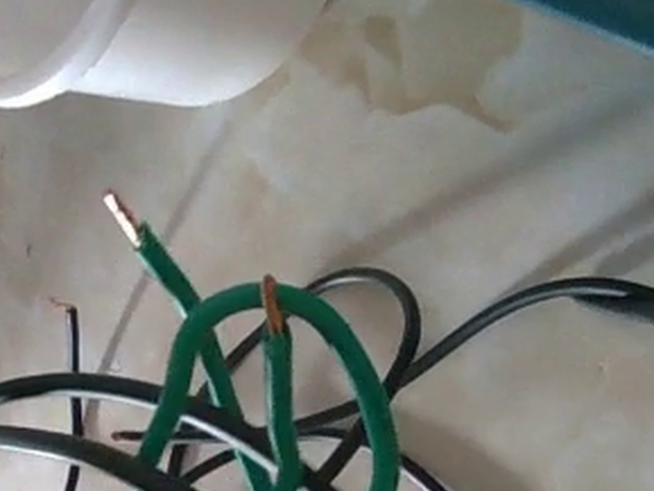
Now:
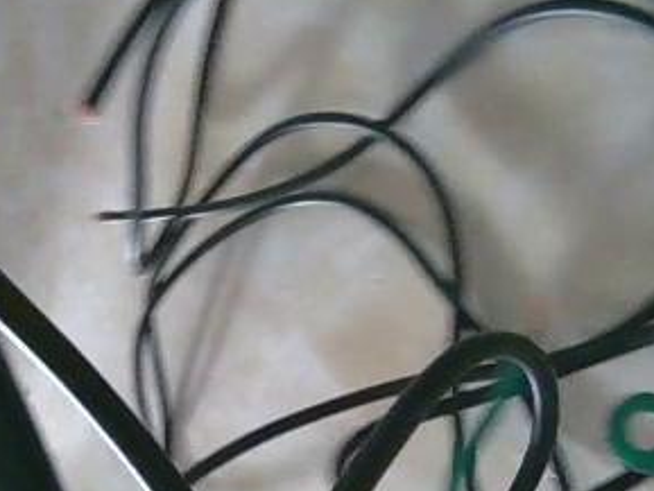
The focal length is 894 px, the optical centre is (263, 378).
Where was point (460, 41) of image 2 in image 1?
[515, 299]
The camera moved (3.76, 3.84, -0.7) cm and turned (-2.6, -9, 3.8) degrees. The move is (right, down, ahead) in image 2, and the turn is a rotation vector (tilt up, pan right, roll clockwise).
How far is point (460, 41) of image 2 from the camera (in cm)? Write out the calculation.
Same point in image 1: (515, 299)
Lens distortion: small
Without the rotation = (515, 299) rotated by (2.6, 9, -3.8) degrees = (669, 229)
Disparity in x = 669 − 460 = 209 px
Pixels from centre = 669 − 263 = 406 px
Depth = (focal length × move right − pixels from centre × move ahead) / disparity = (894 × 3.76 − 406 × (-0.7)) / 209 = (3361.44 − (-284.2)) / 209 = 3645.64 / 209 = 17.4 cm
